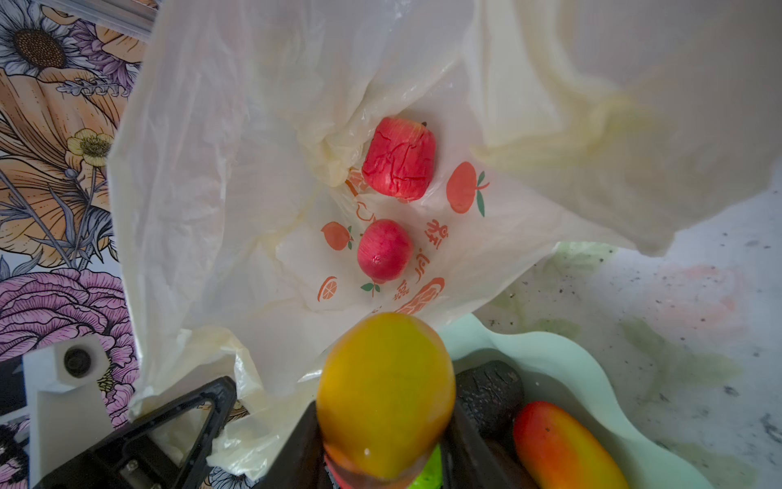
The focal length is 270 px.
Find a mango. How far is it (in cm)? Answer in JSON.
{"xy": [385, 393], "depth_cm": 7.3}
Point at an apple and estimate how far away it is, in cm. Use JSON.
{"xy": [385, 250], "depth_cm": 27.2}
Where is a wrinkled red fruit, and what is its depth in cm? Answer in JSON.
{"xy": [400, 159], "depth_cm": 24.1}
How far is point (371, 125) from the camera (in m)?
0.267
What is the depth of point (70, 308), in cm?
46.1
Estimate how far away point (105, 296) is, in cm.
49.0
